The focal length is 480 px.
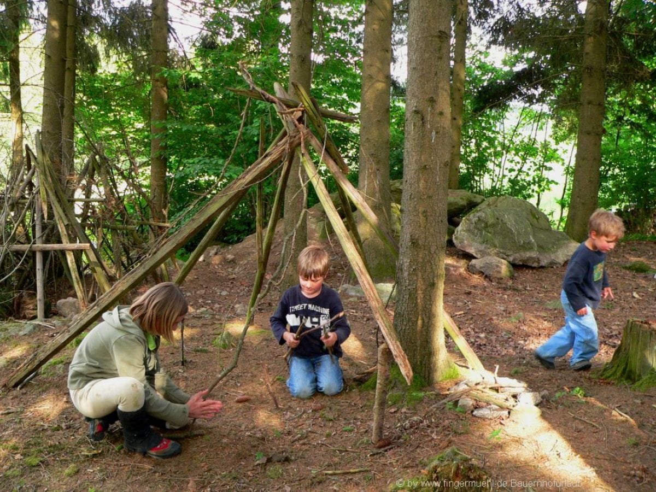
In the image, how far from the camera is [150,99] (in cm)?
1283

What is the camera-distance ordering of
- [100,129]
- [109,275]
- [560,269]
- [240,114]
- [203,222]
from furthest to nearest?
1. [100,129]
2. [240,114]
3. [560,269]
4. [109,275]
5. [203,222]

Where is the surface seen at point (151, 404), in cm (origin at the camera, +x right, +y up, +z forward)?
(-105, -94, 287)

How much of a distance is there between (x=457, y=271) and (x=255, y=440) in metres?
6.01

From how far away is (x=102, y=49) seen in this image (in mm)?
12094

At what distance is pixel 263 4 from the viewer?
8.30m

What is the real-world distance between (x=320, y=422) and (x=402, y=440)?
2.24 feet

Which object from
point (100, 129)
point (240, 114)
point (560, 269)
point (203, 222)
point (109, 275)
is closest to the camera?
point (203, 222)

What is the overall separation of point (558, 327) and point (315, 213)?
5510 mm

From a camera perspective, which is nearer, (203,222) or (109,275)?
(203,222)

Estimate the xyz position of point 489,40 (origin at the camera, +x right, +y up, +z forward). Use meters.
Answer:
(3.98, 5.07, 11.91)

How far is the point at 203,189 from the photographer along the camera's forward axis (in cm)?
1258

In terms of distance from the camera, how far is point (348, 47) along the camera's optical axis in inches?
443

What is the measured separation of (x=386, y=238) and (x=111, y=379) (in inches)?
85.0

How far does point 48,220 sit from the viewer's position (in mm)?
6598

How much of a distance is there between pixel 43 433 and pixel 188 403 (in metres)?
1.09

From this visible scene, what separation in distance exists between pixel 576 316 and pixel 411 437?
1.93 metres

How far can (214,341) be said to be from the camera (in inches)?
204

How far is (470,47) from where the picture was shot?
1633 cm

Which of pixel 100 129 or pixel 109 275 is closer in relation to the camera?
pixel 109 275

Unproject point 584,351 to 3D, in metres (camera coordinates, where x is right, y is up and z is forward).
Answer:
(2.15, -0.89, 4.05)

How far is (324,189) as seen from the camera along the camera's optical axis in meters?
3.42

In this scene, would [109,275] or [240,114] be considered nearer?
[109,275]
